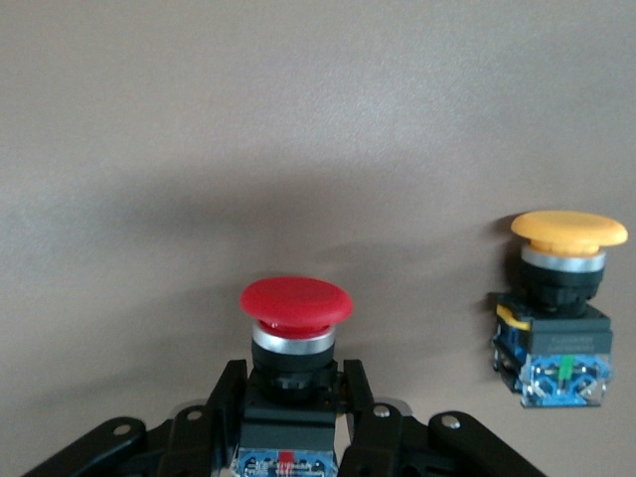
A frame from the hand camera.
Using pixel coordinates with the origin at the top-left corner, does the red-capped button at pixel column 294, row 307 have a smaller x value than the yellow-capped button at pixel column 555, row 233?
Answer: Yes.
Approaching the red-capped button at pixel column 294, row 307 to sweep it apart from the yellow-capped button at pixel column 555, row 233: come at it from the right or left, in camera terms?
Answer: Right.
